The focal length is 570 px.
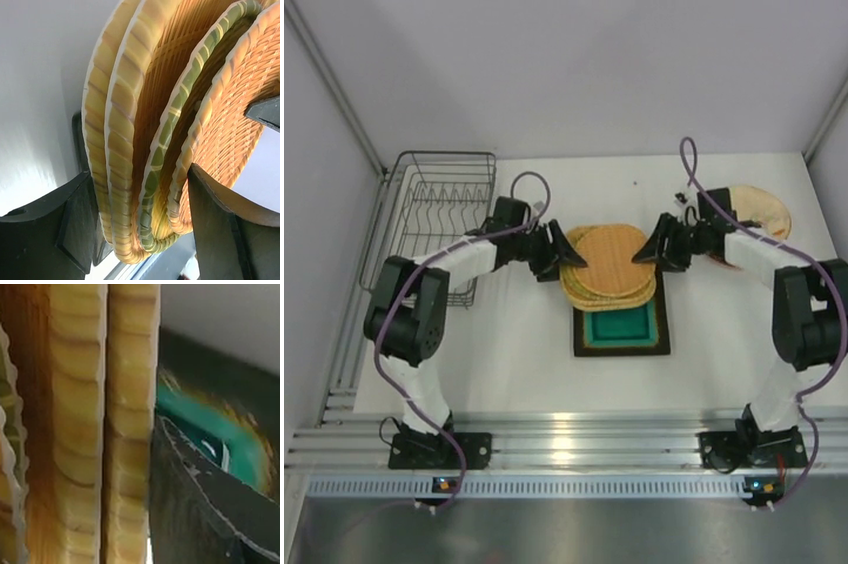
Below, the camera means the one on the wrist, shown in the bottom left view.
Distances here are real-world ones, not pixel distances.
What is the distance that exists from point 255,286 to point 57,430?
3.85 inches

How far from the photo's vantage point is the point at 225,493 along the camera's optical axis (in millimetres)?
97

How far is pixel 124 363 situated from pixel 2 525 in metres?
0.044

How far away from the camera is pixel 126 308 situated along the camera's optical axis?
117 mm

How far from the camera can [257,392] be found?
19.7cm

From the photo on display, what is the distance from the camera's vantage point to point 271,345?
197 mm

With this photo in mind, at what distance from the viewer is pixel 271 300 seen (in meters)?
0.190

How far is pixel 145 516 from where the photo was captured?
0.088 m

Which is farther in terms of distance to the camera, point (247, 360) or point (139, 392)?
point (247, 360)

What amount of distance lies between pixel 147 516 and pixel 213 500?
11mm

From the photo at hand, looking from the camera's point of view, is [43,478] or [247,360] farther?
[247,360]

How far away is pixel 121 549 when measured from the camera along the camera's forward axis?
9.9cm

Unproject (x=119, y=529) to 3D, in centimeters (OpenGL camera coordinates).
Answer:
(-0.4, -1.8, -10.3)

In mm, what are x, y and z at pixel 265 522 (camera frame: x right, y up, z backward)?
(17, -13, -84)

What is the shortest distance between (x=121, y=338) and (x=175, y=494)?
0.038 m

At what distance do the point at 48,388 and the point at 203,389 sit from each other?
92mm

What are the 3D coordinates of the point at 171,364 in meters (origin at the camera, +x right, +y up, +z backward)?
(0.011, 0.022, -0.215)

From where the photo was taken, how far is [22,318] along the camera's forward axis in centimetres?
13.0

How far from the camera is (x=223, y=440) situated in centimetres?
21.0

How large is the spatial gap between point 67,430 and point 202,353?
98mm
